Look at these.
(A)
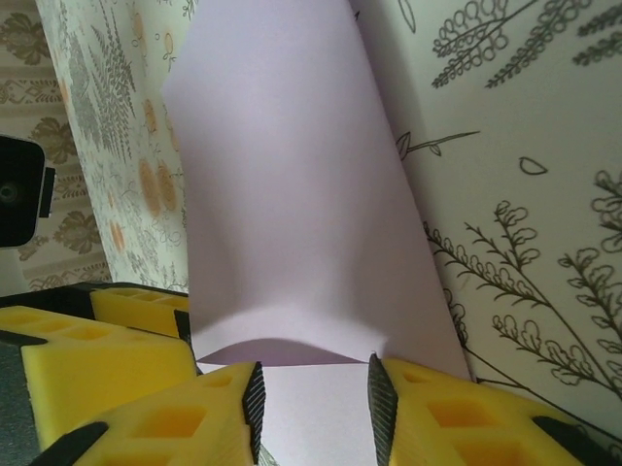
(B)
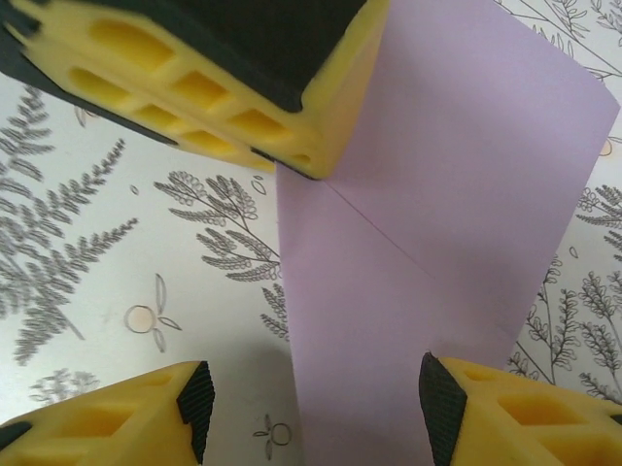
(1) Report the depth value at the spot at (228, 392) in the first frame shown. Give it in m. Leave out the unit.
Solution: 0.073
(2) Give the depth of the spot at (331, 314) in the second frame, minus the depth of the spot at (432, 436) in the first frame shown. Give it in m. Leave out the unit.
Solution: 0.059
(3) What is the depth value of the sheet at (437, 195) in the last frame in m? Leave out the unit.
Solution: 0.133
